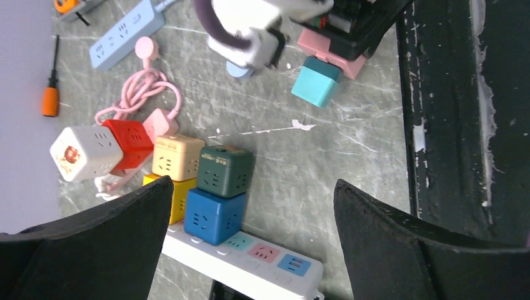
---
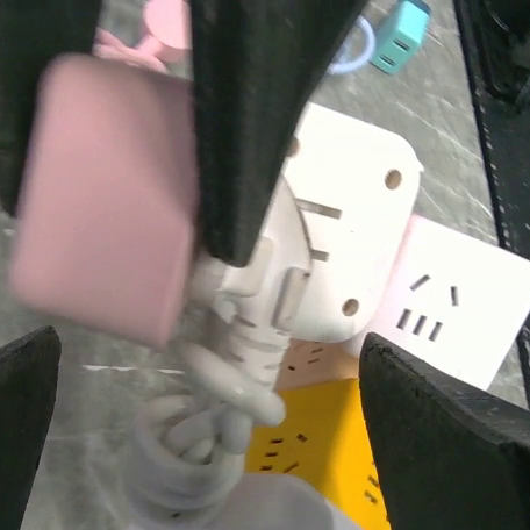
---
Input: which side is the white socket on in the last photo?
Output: right
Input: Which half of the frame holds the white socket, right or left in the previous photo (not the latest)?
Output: left
